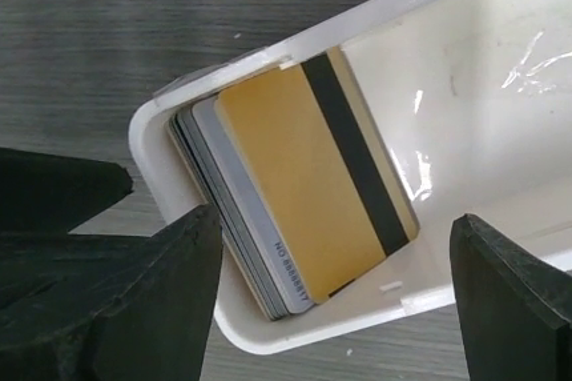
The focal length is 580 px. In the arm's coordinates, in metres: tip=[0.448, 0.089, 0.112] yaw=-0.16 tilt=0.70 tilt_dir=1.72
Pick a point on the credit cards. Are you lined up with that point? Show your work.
Credit cards: at (306, 188)
Where the gripper would land, going straight down: (396, 147)
Gap right in the picture ≈ -0.029 m
Gap up in the picture ≈ -0.012 m
Picture right, in the arm's axes = (cos(yaw), sin(yaw)) = (cos(-0.16), sin(-0.16)) = (0.987, -0.159)
Picture up, in the arm's axes = (-sin(yaw), cos(yaw)) = (0.159, 0.987)
Move = gap right × picture right + gap up × picture up = -0.029 × (0.987, -0.159) + (-0.012) × (0.159, 0.987) = (-0.031, -0.007) m
Goal = tip + move = (0.448, 0.089) + (-0.031, -0.007) = (0.417, 0.082) m
Distance to move = √((-0.031)² + (-0.007)²) = 0.032 m
Lined up (within 0.02 m)? 0.032 ≥ 0.02, so no
